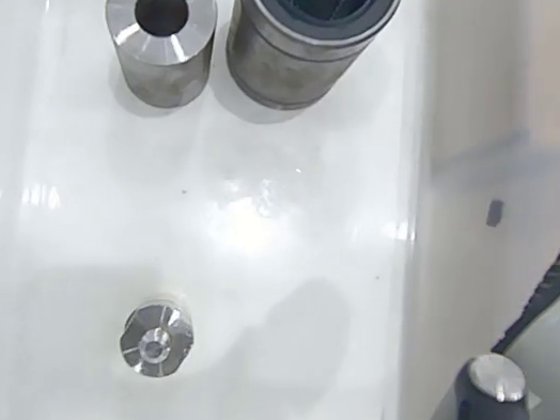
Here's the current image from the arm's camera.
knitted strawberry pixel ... not visible
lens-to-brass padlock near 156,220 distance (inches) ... not found
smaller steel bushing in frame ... true
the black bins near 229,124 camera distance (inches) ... no black bins visible
